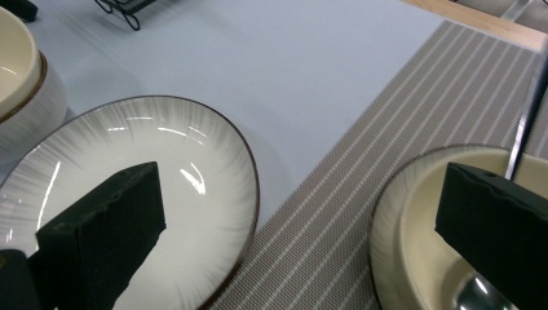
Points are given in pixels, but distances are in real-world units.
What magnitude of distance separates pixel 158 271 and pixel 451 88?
314mm

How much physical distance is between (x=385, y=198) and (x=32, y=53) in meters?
0.27

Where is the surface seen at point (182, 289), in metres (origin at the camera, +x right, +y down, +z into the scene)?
(-0.057, 0.085, 0.175)

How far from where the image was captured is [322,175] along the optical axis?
0.24m

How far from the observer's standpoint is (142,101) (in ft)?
0.77

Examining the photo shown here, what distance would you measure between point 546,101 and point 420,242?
219 mm

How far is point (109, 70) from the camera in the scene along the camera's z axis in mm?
313

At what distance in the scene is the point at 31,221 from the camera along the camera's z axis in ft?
0.65

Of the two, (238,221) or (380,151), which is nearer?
(238,221)

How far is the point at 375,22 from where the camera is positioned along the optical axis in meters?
0.35

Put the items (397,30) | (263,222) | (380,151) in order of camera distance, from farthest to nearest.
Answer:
(397,30)
(380,151)
(263,222)

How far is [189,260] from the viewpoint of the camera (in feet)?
0.62

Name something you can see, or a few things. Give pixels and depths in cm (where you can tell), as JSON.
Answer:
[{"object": "plate", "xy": [160, 160]}, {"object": "metal spoon", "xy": [530, 109], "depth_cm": 15.2}]

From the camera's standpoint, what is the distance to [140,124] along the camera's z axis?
0.24 m

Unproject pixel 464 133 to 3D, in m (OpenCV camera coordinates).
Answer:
(0.176, -0.019, 0.256)

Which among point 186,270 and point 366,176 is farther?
point 366,176

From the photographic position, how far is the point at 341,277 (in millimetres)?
195

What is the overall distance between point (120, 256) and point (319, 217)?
17.0cm
